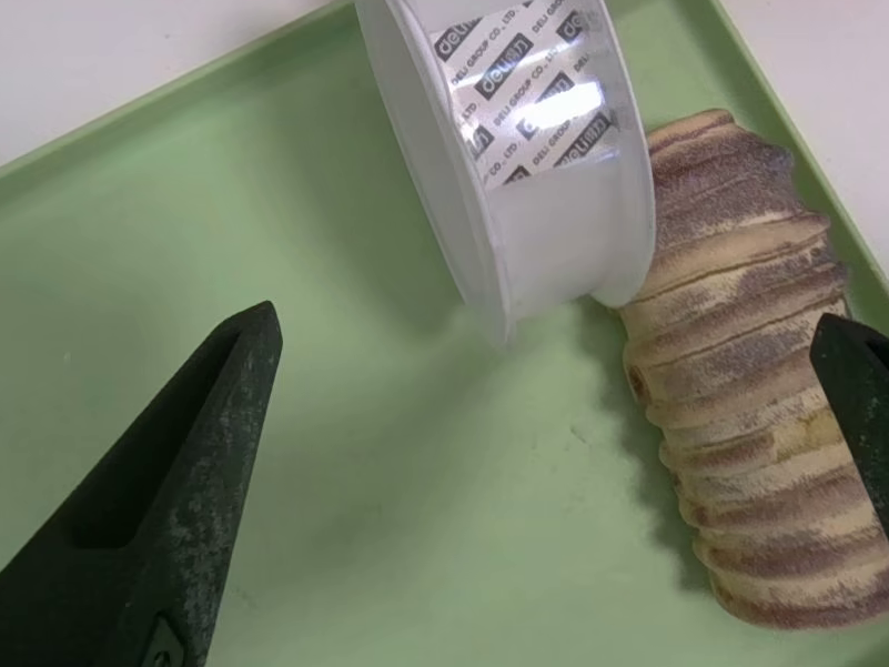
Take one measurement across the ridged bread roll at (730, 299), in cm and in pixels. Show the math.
True size ≈ 14.5 cm
Edges: (694, 116), (795, 629)
Size in pixels = √((795 − 694)² + (629 − 116)²) = 523 px
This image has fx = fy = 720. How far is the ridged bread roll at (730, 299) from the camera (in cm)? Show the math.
Distance = focal length × true size / size in pixels = 720 × 14.5 / 523 = 20.0 cm
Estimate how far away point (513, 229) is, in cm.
14.2
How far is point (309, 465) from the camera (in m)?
0.218
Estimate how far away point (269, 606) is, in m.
0.214
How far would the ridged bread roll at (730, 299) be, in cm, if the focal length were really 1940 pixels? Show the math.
Distance = focal length × true size / size in pixels = 1940 × 14.5 / 523 = 53.8 cm
